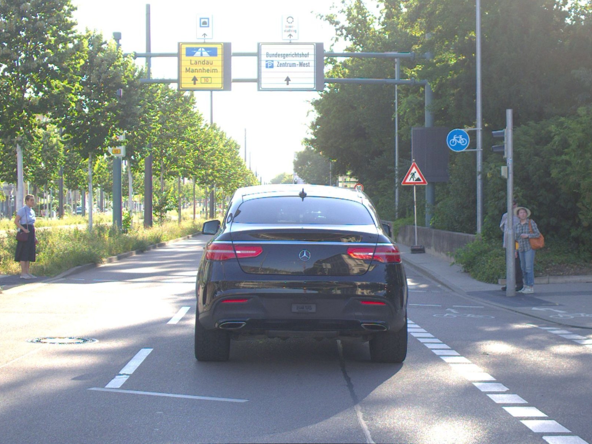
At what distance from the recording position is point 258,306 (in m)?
10.6

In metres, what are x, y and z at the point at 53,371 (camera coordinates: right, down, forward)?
(-2.17, 1.33, 11.33)

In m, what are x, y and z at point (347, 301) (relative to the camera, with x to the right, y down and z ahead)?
(0.44, 0.67, 10.69)

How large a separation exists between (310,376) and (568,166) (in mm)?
18130

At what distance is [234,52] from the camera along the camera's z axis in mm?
44329

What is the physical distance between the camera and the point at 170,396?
998cm

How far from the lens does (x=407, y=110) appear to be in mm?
51788

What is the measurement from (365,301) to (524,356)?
303cm

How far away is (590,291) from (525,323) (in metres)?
6.58

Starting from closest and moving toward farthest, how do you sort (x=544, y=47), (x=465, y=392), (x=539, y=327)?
(x=465, y=392), (x=539, y=327), (x=544, y=47)

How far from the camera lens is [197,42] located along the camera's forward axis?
146 feet

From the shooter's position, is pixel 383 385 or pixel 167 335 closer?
pixel 383 385

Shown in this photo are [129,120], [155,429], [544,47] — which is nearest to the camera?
[155,429]

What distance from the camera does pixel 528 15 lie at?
115 ft

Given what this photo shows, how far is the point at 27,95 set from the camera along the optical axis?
28.4 metres

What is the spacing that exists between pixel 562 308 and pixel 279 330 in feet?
36.1

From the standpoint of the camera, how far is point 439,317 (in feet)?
61.0

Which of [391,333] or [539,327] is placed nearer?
[391,333]

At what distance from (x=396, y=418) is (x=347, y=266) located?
84.7 inches

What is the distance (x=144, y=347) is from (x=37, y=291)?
352 inches

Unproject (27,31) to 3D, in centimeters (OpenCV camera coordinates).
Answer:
(-599, -423, 2831)

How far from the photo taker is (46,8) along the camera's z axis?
28333mm

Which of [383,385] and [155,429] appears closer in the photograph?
[155,429]
